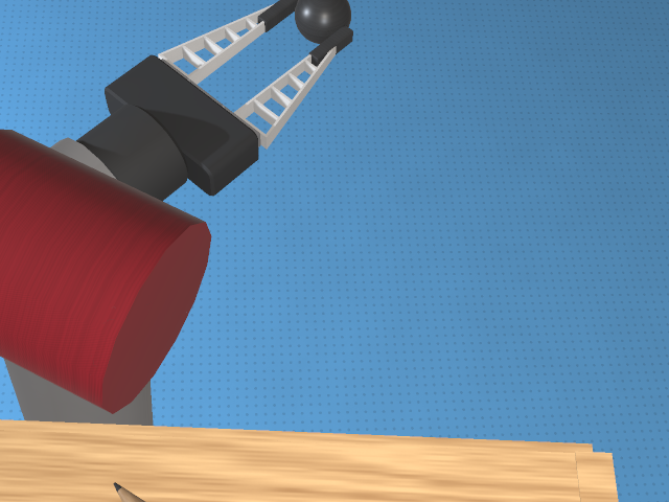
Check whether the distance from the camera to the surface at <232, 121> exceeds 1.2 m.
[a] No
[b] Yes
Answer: [a]
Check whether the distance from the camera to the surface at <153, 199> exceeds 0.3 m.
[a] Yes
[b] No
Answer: [a]
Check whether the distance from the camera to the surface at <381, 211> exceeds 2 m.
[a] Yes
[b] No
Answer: [b]
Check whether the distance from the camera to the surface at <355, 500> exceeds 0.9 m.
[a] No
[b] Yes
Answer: [a]
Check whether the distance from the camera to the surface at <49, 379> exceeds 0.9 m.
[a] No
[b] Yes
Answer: [a]
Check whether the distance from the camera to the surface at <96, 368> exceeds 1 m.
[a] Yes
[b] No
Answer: [b]
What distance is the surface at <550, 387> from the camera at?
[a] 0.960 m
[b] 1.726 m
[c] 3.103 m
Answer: [a]
